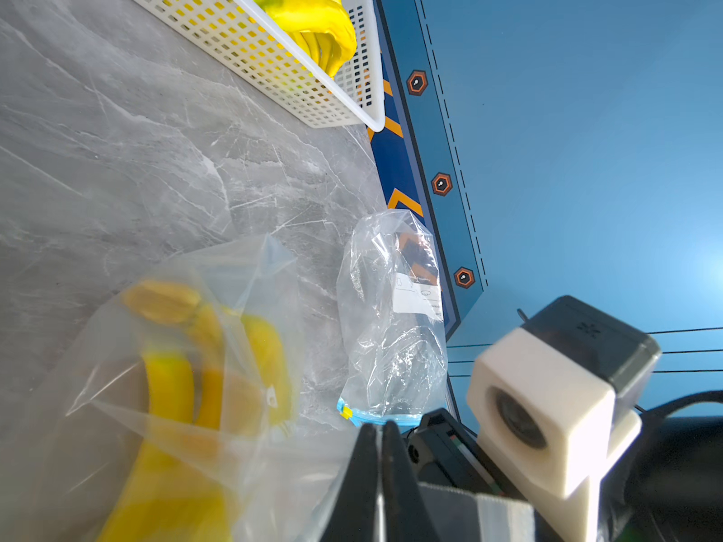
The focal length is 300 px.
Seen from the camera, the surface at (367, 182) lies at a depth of 578 millimetres.
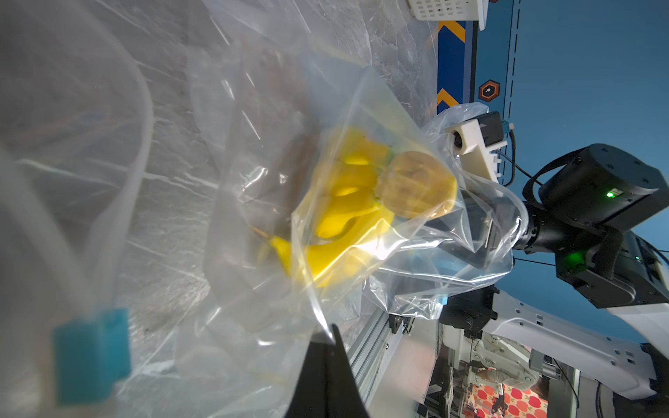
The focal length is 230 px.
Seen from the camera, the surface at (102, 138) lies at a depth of 108 millimetres.
